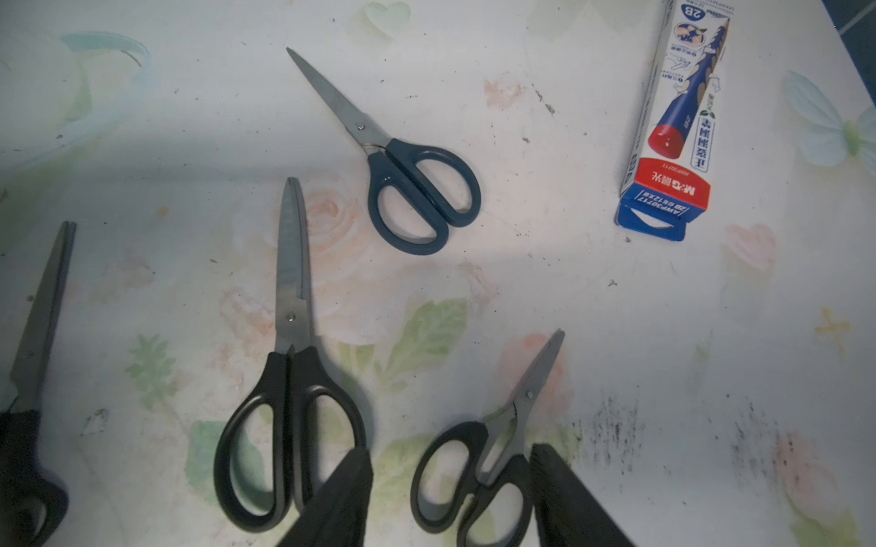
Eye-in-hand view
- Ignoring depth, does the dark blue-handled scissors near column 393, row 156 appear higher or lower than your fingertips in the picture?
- higher
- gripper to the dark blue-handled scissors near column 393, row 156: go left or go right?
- left
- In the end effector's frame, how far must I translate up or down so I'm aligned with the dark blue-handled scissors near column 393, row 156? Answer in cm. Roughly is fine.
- up: 7 cm
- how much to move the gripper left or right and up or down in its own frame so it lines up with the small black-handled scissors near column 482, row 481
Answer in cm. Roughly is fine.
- right: 2 cm, down: 7 cm
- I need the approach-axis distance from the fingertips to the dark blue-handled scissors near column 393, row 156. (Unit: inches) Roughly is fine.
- 6 in
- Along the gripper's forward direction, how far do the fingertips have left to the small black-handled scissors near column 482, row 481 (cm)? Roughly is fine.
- 3 cm
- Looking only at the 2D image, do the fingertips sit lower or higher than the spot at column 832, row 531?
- higher
